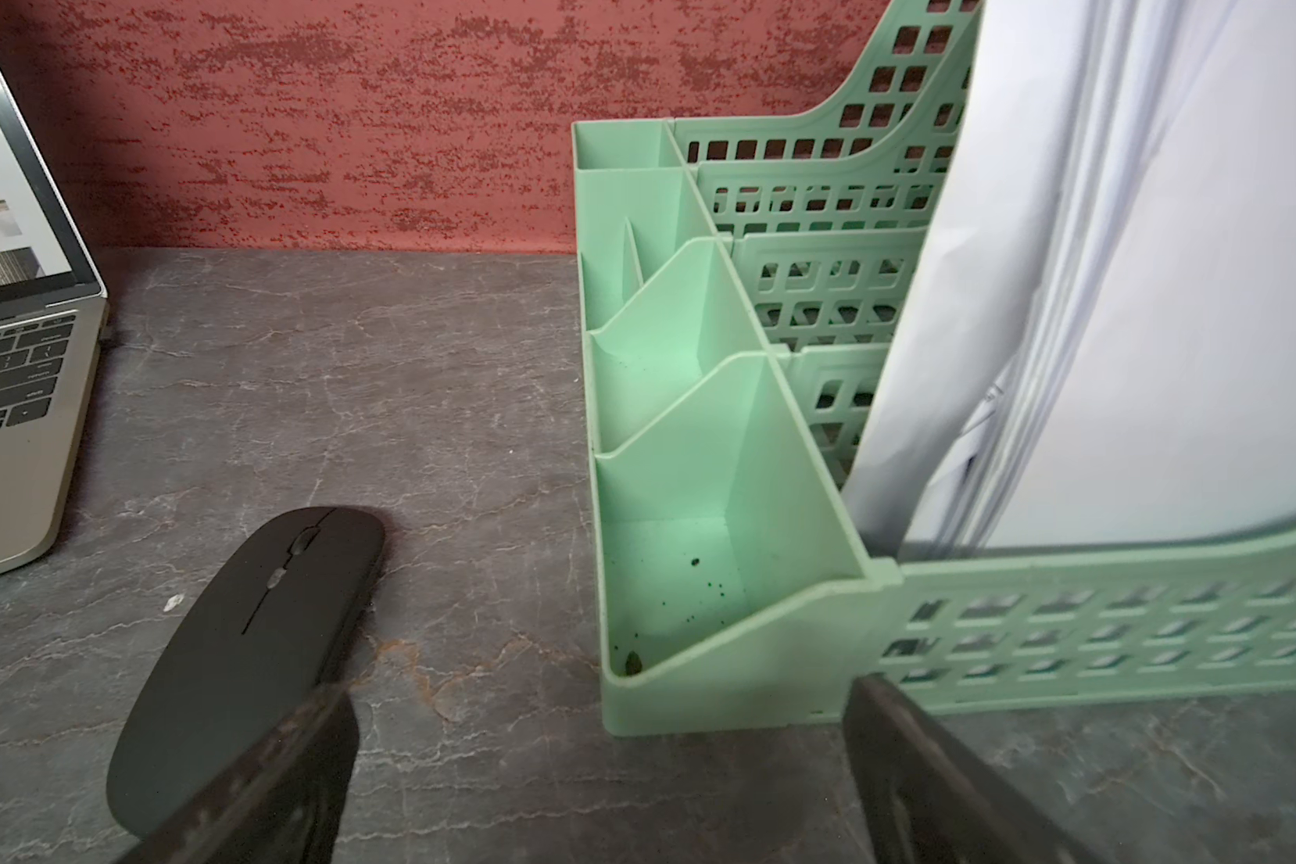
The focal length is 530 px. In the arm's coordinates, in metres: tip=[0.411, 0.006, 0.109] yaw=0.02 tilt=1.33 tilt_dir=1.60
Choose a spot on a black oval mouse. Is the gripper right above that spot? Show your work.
Black oval mouse: pixel (249, 612)
Spot straight below the gripper: (605, 855)
Gap right in the image ≈ -0.134 m
Gap up in the image ≈ 0.066 m
Image right, in the arm's axes = (cos(yaw), sin(yaw)) = (cos(0.02), sin(0.02)) = (1.000, 0.020)
Image up, in the arm's axes = (-sin(yaw), cos(yaw)) = (-0.020, 1.000)
Move = gap right × image right + gap up × image up = -0.134 × (1.000, 0.020) + 0.066 × (-0.020, 1.000) = (-0.135, 0.063) m
Goal = tip + move = (0.411, 0.006) + (-0.135, 0.063) = (0.276, 0.069) m
Distance to move = √((-0.135)² + 0.063²) = 0.149 m
Lined up (within 0.02 m)? 0.149 ≥ 0.02, so no
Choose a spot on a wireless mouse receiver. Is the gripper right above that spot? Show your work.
Wireless mouse receiver: pixel (107, 332)
Spot straight below the gripper: (605, 855)
Gap right in the image ≈ -0.325 m
Gap up in the image ≈ 0.254 m
Image right, in the arm's axes = (cos(yaw), sin(yaw)) = (cos(0.02), sin(0.02)) = (1.000, 0.020)
Image up, in the arm's axes = (-sin(yaw), cos(yaw)) = (-0.020, 1.000)
Move = gap right × image right + gap up × image up = -0.325 × (1.000, 0.020) + 0.254 × (-0.020, 1.000) = (-0.330, 0.247) m
Goal = tip + move = (0.411, 0.006) + (-0.330, 0.247) = (0.081, 0.253) m
Distance to move = √((-0.330)² + 0.247²) = 0.412 m
Lined up (within 0.02 m)? 0.412 ≥ 0.02, so no
